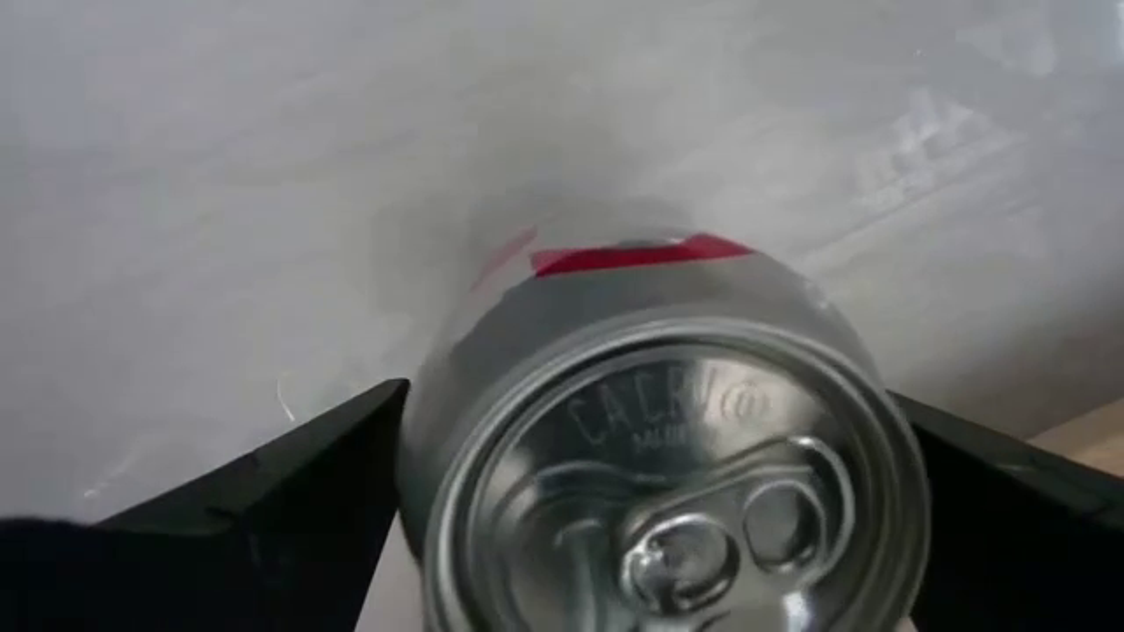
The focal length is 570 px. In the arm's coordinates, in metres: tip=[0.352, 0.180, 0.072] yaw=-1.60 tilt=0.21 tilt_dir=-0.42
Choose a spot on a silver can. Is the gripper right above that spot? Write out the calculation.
Silver can: at (661, 473)
Spot straight below the gripper: (612, 414)
Gap right in the image ≈ -0.001 m
Gap up in the image ≈ 0.008 m, after correcting for the viewing angle (in raw pixels, the point is below the landing spot)
Image right, in the arm's axes = (cos(yaw), sin(yaw)) = (cos(-1.60), sin(-1.60)) = (-0.029, -1.000)
Image up, in the arm's axes = (-sin(yaw), cos(yaw)) = (1.000, -0.029)
Move = gap right × image right + gap up × image up = -0.001 × (-0.029, -1.000) + 0.008 × (1.000, -0.029) = (0.008, 0.001) m
Goal = tip + move = (0.352, 0.180) + (0.008, 0.001) = (0.360, 0.181) m
Length of the move = √(0.008² + 0.001²) = 0.008 m
Lined up (within 0.02 m)? 0.008 < 0.02, so yes
